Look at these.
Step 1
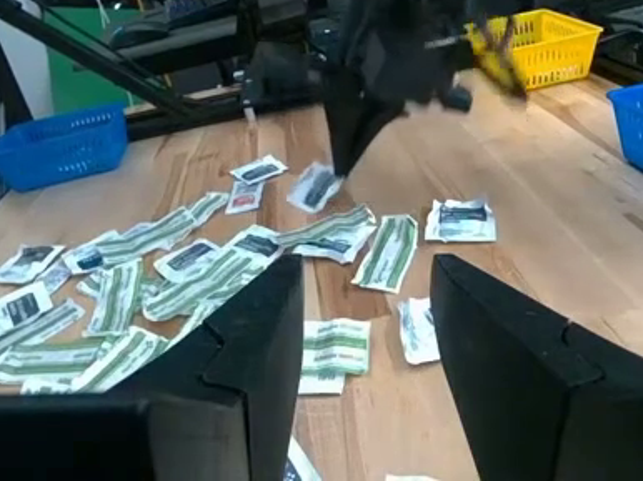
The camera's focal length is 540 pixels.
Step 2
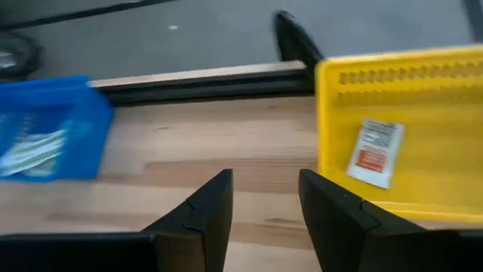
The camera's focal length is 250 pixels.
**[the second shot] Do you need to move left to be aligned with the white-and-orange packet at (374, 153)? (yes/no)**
no

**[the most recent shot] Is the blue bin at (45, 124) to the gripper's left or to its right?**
left

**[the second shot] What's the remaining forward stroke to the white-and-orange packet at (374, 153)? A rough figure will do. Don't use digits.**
nine centimetres

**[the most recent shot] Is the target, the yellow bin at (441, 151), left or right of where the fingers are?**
right

